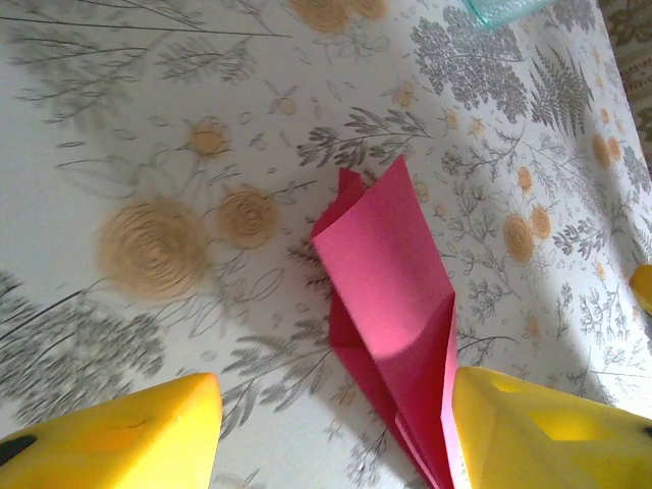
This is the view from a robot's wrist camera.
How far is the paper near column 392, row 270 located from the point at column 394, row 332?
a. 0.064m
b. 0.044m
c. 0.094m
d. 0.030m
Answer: d. 0.030m
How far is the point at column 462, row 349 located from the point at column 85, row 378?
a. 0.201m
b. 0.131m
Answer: a. 0.201m
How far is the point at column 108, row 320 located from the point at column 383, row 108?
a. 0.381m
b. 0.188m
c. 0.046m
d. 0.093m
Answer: b. 0.188m
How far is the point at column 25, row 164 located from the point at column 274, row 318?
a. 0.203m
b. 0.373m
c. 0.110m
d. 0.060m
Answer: c. 0.110m
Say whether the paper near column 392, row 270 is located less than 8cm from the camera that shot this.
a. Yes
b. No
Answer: b. No
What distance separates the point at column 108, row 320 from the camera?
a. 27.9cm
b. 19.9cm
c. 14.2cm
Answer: c. 14.2cm
